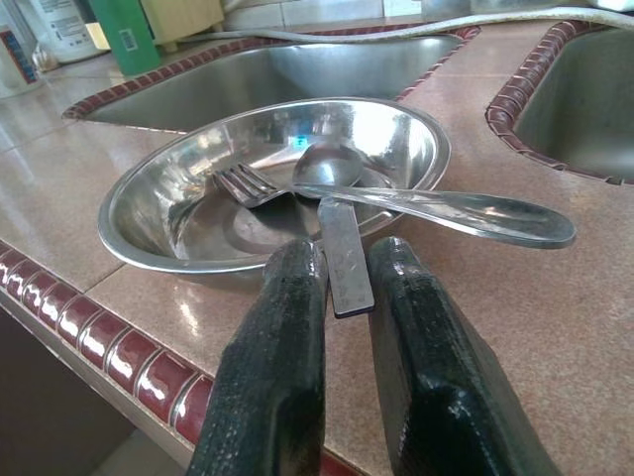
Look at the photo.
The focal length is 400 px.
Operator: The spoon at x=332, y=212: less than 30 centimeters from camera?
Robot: Yes
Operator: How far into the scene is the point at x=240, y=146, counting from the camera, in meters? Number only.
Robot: 0.221
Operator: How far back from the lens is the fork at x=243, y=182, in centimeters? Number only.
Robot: 21.3
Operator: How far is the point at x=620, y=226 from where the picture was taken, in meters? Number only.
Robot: 0.142
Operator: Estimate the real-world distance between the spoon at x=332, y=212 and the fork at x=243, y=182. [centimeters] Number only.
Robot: 9.9
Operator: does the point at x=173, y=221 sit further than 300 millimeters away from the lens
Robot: No
